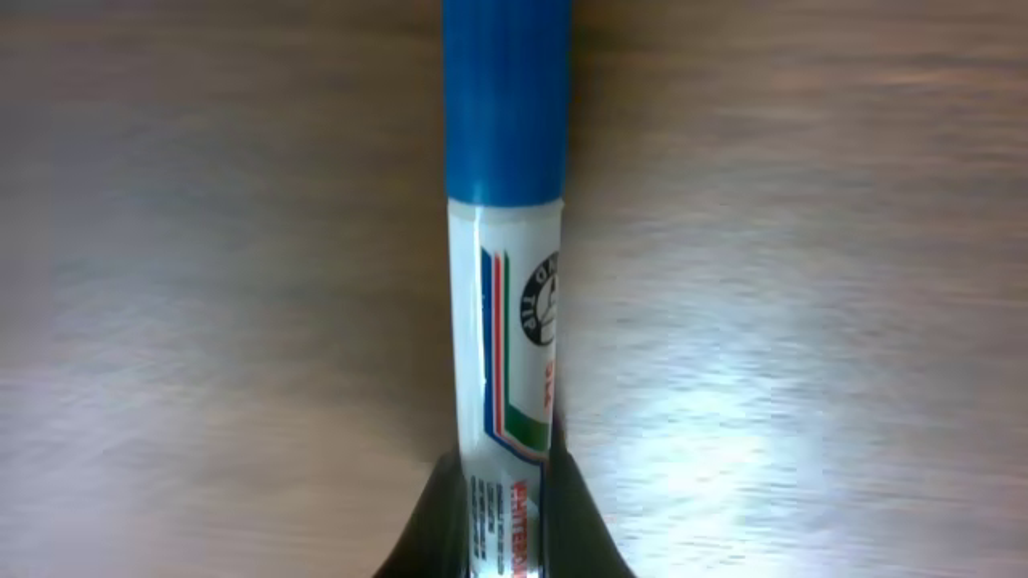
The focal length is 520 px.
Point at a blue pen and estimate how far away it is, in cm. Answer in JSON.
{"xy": [505, 34], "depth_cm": 6.0}
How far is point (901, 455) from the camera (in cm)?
9.7
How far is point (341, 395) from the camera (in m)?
0.097
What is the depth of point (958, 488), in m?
0.099
